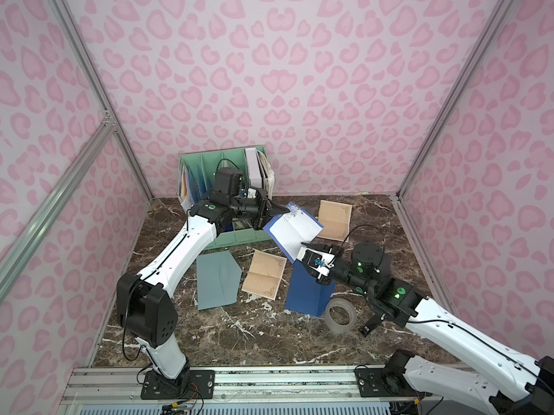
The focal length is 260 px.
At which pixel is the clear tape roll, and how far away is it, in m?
(339, 315), 0.879 m
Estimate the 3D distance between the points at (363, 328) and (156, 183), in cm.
103.2
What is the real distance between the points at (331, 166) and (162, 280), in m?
0.91
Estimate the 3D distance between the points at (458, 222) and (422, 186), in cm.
24.0
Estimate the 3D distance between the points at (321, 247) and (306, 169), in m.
0.60
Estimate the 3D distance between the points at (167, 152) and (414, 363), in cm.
109.0
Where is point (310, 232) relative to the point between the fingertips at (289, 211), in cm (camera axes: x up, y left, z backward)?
-6.0, -6.0, 0.0
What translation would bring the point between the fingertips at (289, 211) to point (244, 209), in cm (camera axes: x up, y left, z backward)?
0.4, 12.2, 7.0
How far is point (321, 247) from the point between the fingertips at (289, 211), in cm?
15.3
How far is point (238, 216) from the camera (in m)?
0.68
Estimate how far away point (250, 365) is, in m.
0.80
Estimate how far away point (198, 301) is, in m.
0.91
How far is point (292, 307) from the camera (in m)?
0.90
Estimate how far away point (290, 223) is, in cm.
72.8
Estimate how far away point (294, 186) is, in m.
1.24
